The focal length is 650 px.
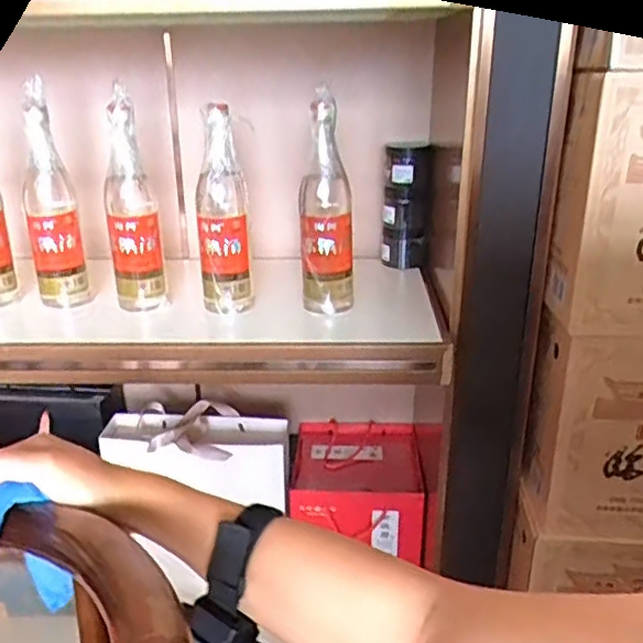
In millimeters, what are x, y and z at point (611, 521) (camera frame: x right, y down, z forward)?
(349, 241, 788)

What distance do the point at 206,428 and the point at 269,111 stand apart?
0.52m

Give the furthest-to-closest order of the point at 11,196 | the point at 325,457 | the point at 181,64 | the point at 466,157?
the point at 325,457, the point at 181,64, the point at 11,196, the point at 466,157

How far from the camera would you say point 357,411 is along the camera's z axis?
4.050ft

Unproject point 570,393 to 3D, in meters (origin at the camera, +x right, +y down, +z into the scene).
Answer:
(0.281, 0.081, 0.739)

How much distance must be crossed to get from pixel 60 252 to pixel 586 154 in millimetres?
643

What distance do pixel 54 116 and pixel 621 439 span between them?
0.94 metres

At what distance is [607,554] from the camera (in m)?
0.80

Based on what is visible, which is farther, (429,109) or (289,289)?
(289,289)

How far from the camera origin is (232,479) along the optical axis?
100.5 centimetres

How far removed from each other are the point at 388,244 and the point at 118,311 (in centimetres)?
42.9

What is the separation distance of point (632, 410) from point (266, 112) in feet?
2.14

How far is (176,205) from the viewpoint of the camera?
1.07 meters

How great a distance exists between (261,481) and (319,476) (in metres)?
0.13

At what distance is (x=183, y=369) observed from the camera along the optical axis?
0.79 m

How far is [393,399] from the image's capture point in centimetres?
119.8

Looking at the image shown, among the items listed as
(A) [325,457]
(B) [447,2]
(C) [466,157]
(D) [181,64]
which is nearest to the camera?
(B) [447,2]

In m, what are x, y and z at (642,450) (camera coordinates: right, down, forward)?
(0.372, 0.150, 0.758)

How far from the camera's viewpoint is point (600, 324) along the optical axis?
2.291ft

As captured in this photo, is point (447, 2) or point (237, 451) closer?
point (447, 2)

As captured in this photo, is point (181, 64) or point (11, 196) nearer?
point (11, 196)

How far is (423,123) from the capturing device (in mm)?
1036

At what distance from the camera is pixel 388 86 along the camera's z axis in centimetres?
106.0
